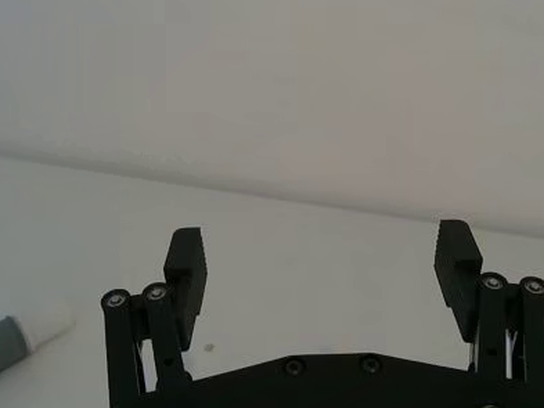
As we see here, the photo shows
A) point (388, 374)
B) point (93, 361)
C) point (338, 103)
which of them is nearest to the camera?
point (388, 374)

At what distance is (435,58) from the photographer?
16.37 inches

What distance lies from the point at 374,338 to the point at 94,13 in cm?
37.8

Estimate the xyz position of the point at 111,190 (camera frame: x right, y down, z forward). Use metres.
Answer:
(-0.156, -0.014, 0.538)

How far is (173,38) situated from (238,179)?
0.148 m

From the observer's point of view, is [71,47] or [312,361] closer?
[312,361]

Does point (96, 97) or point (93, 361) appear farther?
point (96, 97)

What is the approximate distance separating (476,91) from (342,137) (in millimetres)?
120

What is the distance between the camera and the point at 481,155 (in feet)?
1.481

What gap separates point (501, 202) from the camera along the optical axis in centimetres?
47.3

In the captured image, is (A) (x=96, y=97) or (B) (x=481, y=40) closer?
(B) (x=481, y=40)

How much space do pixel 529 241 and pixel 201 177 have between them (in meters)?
0.315

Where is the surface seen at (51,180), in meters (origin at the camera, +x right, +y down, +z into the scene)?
(-0.218, -0.024, 0.549)

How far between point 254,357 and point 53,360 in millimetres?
128

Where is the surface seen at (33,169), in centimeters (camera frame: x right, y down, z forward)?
(-24.2, -3.6, 56.5)

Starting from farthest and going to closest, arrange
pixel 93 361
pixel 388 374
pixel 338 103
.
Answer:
pixel 338 103 → pixel 93 361 → pixel 388 374

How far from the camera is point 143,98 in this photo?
1.745ft

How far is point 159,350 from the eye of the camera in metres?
0.140

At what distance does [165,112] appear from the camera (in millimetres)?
531

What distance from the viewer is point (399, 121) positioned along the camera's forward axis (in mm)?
455

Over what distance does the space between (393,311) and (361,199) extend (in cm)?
14.7

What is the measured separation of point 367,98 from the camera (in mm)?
453

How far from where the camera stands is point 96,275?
0.437 meters
